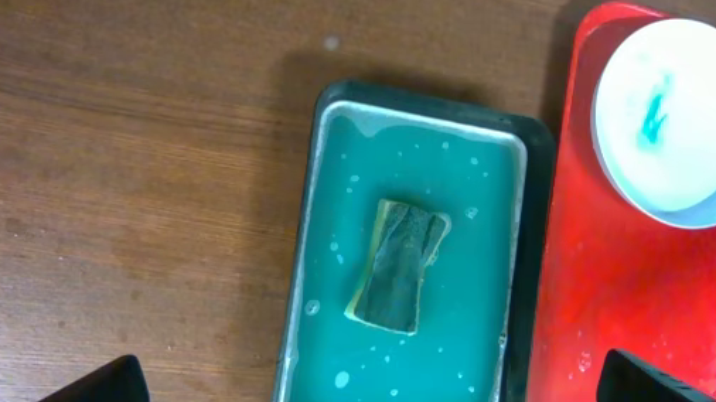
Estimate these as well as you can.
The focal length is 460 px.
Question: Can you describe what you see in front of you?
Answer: I'm looking down at a brown wooden surface with a dark-rimmed teal tray on it, which has droplets or bubbles in it and a small dark green and pale piece lying in the middle. To the right is a red tray with a round white dish that has a blue-green smear on it. The dark tips of my gripper show at the bottom edge.

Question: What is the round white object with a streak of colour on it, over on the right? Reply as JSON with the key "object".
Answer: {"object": "a shallow dish or bowl"}

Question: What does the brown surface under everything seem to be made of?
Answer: It seems to be made of wood.

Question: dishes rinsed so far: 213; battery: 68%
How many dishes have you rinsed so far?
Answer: 213 dishes

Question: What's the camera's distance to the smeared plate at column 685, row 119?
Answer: approximately 41.6 centimeters

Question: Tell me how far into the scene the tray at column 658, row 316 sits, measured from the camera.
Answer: approximately 39.4 centimeters

